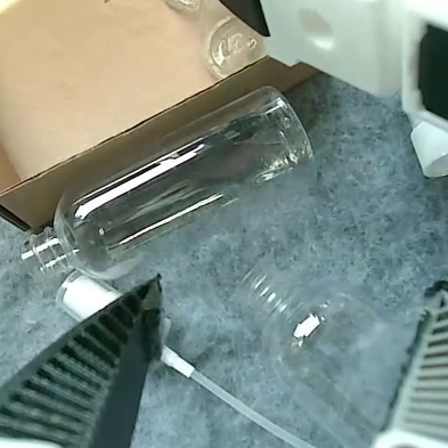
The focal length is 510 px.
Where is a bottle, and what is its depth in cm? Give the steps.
Position in the image: (250, 141)
Edge pixels: (34, 260), (302, 125)
Size in pixels = sqrt((302 - 34)**2 + (260 - 125)**2) = 300 px
True size ~ 11.0 cm
Depth = focal length * true size / size in pixels = 510 * 11.0 / 300 = 18.7 cm
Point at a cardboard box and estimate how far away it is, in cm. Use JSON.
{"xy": [59, 67], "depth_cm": 24.0}
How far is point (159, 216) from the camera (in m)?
0.198
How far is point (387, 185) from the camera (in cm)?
20.4
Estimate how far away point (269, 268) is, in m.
0.201
